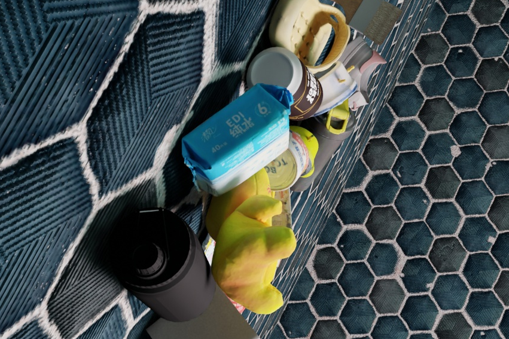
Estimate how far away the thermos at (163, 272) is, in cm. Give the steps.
Edges: (163, 208), (163, 318)
Physical size across the line of sight ≈ 11.7 cm
Size in pixels = 318 - 208 = 110 px
Focal length ≈ 550 px
Distance = focal length · physical size / size in pixels = 550 · 11.7 / 110 = 58.5 cm
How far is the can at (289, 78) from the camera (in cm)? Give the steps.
Edges: (253, 58), (319, 108)
Physical size across the line of sight ≈ 10.7 cm
Size in pixels = √((319 - 253)² + (108 - 58)²) = 83 px
Distance = focal length · physical size / size in pixels = 550 · 10.7 / 83 = 70.9 cm
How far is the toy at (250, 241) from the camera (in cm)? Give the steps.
Edges: (228, 191), (276, 310)
Physical size across the line of sight ≈ 15.7 cm
Size in pixels = √((276 - 228)² + (310 - 191)²) = 128 px
Distance = focal length · physical size / size in pixels = 550 · 15.7 / 128 = 67.5 cm
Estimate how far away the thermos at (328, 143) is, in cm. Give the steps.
Edges: (350, 109), (291, 189)
Physical size across the line of sight ≈ 18.8 cm
Size in pixels = √((350 - 291)² + (189 - 109)²) = 99 px
Distance = focal length · physical size / size in pixels = 550 · 18.8 / 99 = 104.4 cm
